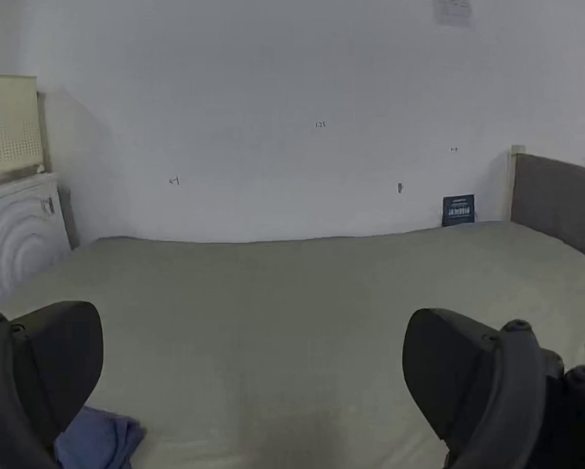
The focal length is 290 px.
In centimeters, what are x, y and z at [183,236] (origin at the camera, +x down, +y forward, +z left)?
(2.1, 128.2, 49.1)

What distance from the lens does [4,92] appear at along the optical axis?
74.3 centimetres

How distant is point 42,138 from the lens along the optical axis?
1094 millimetres

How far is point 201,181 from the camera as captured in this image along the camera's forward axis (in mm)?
1193

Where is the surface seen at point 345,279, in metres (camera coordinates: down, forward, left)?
(0.140, 0.900, -0.162)

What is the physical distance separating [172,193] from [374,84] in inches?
38.69

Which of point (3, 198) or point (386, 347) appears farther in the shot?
point (3, 198)

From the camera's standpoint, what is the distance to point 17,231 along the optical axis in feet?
2.715

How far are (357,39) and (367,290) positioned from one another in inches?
37.27

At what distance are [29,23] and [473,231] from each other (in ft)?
8.098

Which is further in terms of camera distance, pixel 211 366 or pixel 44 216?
pixel 44 216

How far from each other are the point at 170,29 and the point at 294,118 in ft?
2.178

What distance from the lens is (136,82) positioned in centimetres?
102.4

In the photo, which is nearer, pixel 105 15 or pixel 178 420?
pixel 178 420

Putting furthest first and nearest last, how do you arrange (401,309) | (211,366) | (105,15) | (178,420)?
(105,15)
(401,309)
(211,366)
(178,420)

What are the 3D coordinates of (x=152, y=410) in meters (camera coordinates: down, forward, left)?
(0.336, 0.445, 0.237)

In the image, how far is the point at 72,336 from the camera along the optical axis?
0.226 ft

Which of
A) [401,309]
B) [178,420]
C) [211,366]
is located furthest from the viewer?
[401,309]

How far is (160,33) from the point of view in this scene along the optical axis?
0.947 meters

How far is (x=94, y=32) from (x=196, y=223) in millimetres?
1044

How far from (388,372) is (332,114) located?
3.075 ft

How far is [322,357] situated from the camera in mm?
600

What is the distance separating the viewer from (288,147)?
3.759 feet
